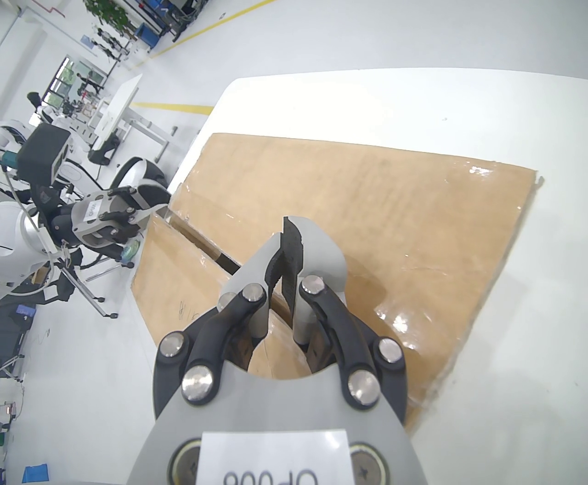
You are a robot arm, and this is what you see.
| the spot at pixel (337, 63) camera distance | 1.359m |
| the label at (274, 459) observed depth | 0.044m |
| distance camera to the spot at pixel (282, 260) | 0.113m |
